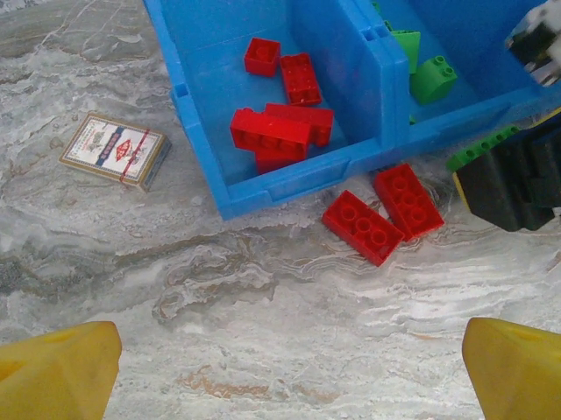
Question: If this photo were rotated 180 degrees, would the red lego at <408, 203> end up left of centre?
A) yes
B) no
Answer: A) yes

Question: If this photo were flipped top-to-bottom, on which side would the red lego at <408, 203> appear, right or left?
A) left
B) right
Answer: B) right

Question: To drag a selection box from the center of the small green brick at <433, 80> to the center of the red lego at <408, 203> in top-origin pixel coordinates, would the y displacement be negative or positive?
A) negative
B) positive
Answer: B) positive

